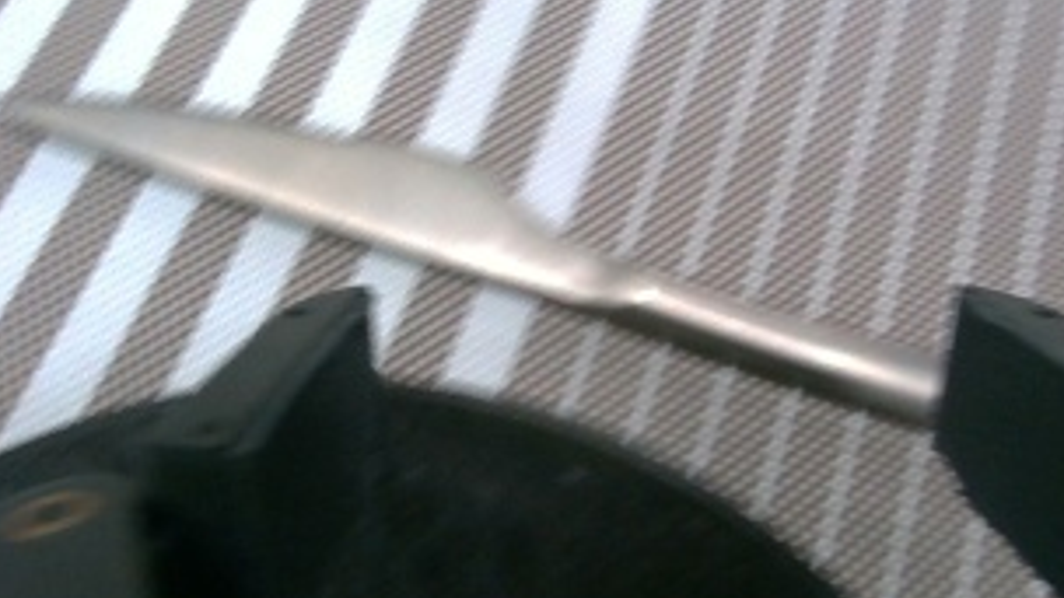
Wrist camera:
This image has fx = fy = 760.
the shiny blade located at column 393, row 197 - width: 1.6 cm.
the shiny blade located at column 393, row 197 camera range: 14.4 cm.
